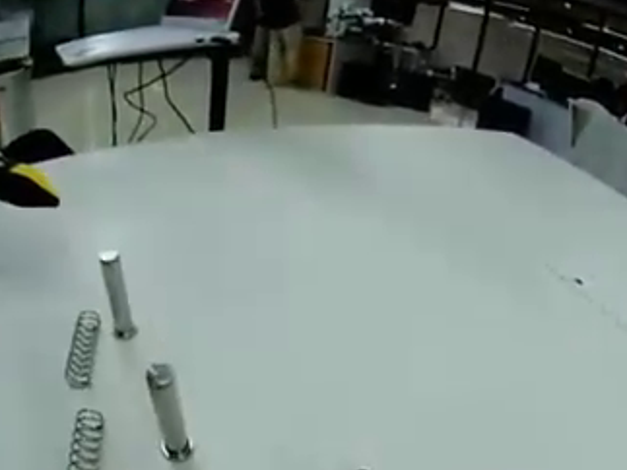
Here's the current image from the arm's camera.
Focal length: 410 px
Q1. If I'm looking through this camera, how far away is the spot at column 121, row 321?
A1. 9.0 inches

Q2. What distance separates the spot at column 167, row 175 from the spot at column 224, row 154?
A2. 4.0 inches

Q3. Could you estimate how far the spot at column 224, row 154 is from the camera?
A3. 21.3 inches

Q4. Distance of the spot at column 602, row 154 from the lens?
A4. 37.8 inches

Q5. Distance from camera to the spot at column 49, row 37 minus distance to the spot at column 167, row 175: what is it?
A5. 130.5 inches

